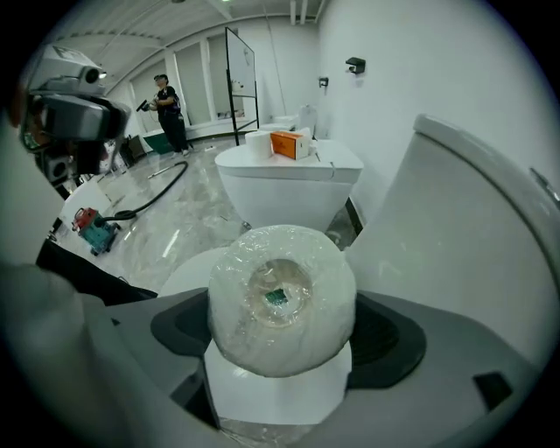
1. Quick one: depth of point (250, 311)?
6.2 cm
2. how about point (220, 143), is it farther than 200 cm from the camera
yes
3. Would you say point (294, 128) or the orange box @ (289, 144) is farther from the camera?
point (294, 128)
